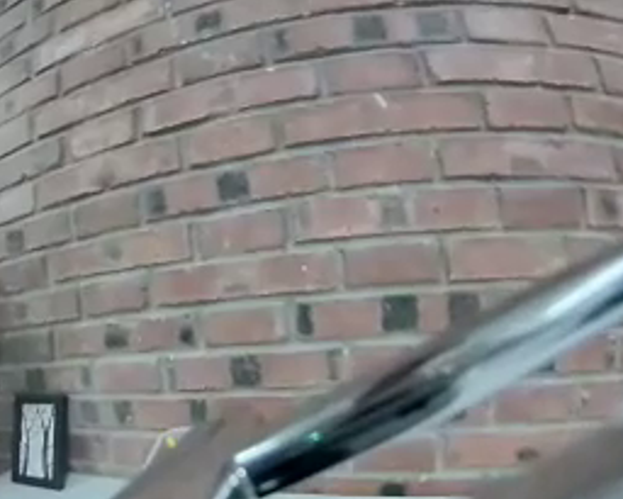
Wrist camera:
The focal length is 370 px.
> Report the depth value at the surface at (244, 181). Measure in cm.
Close to 46.1 centimetres.
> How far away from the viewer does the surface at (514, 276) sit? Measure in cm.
That's 44.6 centimetres.
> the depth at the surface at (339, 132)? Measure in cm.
Approximately 46.5 centimetres.
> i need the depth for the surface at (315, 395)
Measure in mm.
About 435 millimetres from the camera.
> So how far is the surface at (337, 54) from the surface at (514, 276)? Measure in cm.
Around 33.0 centimetres.
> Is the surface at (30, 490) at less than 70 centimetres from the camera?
Yes
